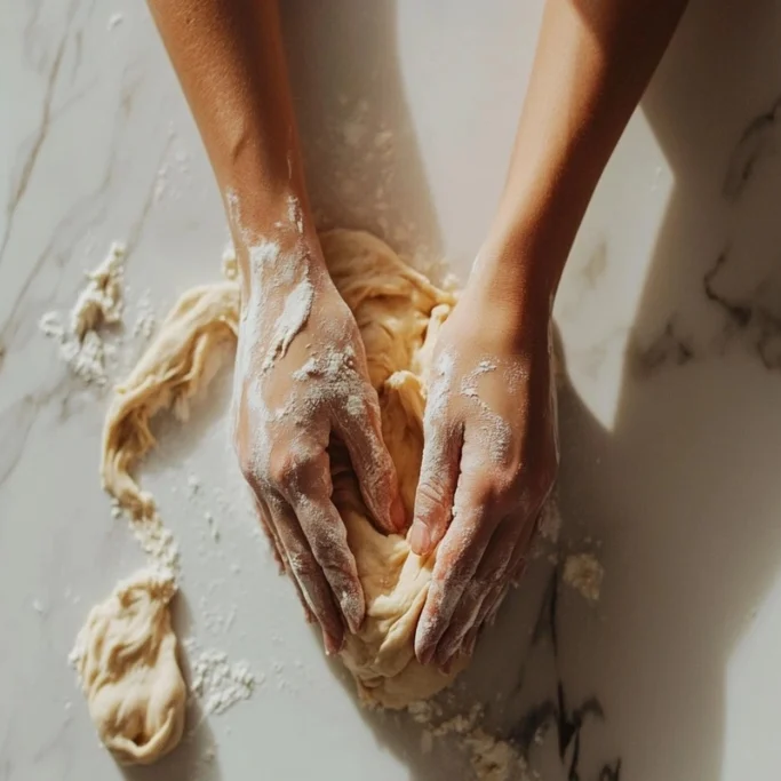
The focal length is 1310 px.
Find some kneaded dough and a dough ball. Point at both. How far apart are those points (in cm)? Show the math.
Kneaded dough: pixel (400, 395), depth ≈ 54.3 cm
Dough ball: pixel (135, 670), depth ≈ 57.5 cm
Difference across the image ≈ 16.8 cm
Depth difference = 57.5 - 54.3 = 3.2 cm
Distance = √(difference across the image² + depth difference²) = √(16.8² + 3.2²) = 17.1 cm
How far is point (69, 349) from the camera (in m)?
0.594
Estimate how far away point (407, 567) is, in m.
0.533
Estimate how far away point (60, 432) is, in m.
0.595
